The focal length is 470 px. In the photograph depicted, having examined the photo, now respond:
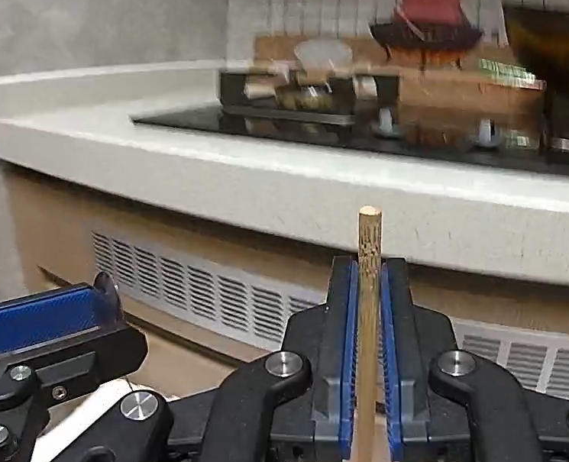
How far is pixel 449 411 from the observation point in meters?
0.077

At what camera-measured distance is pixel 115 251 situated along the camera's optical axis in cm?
51.3

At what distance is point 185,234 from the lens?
0.446 m

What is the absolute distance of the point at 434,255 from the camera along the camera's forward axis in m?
0.306

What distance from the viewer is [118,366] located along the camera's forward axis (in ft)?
0.500

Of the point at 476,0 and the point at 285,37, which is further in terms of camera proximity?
the point at 285,37

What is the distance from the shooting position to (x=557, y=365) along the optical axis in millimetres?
311

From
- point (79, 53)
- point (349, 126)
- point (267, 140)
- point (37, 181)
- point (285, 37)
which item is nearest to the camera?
point (267, 140)

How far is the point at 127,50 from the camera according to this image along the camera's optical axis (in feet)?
2.521

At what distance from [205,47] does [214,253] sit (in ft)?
2.177

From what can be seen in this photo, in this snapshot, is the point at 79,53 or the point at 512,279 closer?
the point at 512,279

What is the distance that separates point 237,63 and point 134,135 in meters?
0.633

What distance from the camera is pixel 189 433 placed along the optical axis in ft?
0.245

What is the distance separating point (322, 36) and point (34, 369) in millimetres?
893

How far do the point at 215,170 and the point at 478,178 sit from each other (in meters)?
0.202

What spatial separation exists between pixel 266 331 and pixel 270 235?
3.84 inches

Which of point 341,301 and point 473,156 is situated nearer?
point 341,301

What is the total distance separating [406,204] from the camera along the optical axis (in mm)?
303

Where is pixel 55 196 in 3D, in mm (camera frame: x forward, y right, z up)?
(551, -294, 32)

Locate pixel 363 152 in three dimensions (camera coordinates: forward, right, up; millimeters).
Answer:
(388, 66, 66)

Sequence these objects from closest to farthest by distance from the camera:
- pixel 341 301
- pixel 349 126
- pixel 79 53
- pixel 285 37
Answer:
pixel 341 301 < pixel 349 126 < pixel 79 53 < pixel 285 37

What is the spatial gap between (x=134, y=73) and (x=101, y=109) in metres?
0.166

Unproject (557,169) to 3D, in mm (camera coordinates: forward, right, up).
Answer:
(331, 218, 44)
